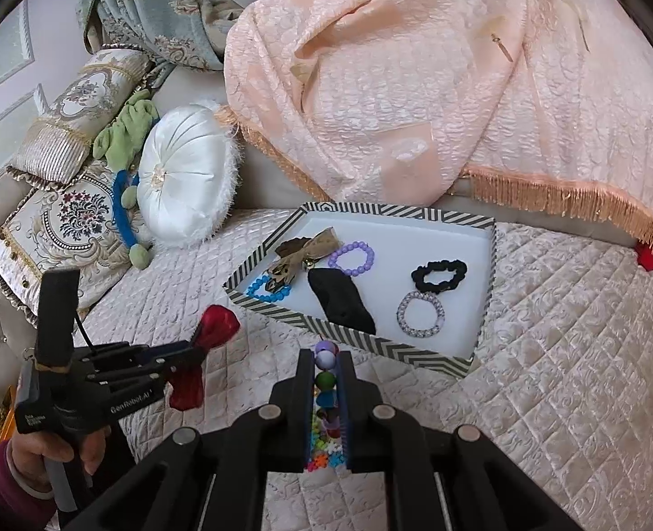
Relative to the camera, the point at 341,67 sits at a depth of 41.6 cm.
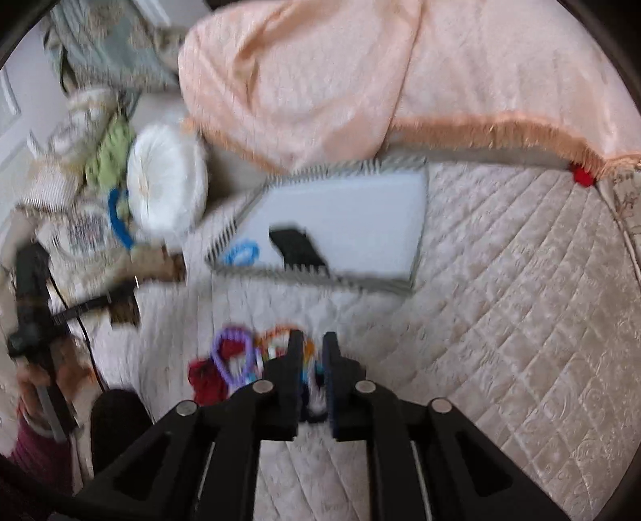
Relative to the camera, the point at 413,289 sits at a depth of 24.5 cm.
